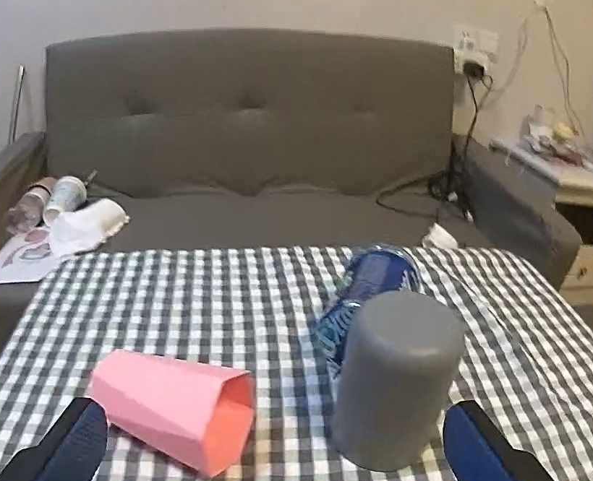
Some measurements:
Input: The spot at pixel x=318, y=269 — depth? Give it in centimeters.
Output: 47.5
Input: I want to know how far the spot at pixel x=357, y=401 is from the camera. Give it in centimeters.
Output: 24.2
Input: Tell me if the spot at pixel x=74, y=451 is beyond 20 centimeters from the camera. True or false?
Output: False
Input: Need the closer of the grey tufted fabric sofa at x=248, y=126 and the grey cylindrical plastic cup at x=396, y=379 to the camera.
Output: grey cylindrical plastic cup
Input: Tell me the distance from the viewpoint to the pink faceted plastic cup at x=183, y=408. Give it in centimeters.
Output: 22.8
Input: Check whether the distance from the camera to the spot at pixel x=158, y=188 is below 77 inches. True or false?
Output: True
